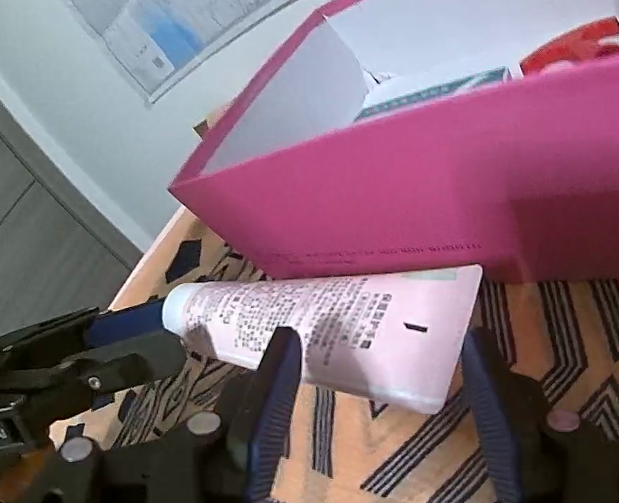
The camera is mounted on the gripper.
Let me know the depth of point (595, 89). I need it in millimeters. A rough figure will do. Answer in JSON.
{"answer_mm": 92}

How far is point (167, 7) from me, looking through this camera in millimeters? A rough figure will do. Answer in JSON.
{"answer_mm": 541}

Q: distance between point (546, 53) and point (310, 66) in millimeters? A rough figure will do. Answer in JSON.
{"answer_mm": 206}

